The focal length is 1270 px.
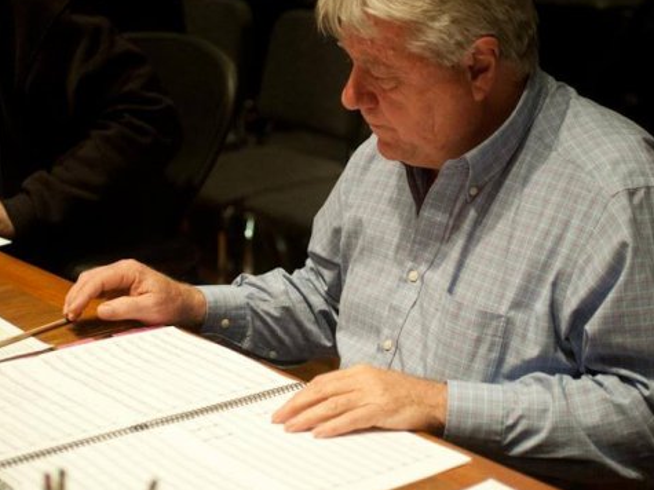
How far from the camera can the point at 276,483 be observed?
1.26m

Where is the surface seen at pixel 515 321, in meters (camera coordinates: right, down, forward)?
(0.24, 0.10, 1.58)

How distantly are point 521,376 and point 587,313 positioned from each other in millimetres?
130

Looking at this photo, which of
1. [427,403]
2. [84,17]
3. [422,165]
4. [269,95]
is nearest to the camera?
[427,403]

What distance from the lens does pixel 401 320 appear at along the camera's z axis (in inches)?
67.3

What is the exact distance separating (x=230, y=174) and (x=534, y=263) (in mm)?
2489

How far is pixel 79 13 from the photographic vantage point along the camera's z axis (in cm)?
247

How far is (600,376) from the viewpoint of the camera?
1484mm

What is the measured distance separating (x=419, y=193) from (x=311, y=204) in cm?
184

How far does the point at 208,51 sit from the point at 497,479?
5.38 ft

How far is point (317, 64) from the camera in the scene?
3.45m

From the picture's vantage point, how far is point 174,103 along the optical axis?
2.66 meters

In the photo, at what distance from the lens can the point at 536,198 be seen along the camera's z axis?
1593 millimetres

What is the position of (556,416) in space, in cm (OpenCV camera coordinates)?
(26, 20, 145)

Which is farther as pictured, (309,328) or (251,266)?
(251,266)

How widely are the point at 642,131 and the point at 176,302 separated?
678mm

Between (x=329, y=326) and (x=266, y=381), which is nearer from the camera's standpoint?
(x=266, y=381)

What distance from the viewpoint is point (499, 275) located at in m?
1.60

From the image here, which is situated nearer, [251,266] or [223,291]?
[223,291]

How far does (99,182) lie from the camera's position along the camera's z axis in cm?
238

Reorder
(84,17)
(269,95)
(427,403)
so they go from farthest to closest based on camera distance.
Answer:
(269,95)
(84,17)
(427,403)

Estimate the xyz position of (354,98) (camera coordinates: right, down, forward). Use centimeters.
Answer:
(4, -19, 168)

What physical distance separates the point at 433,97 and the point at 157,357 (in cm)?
49
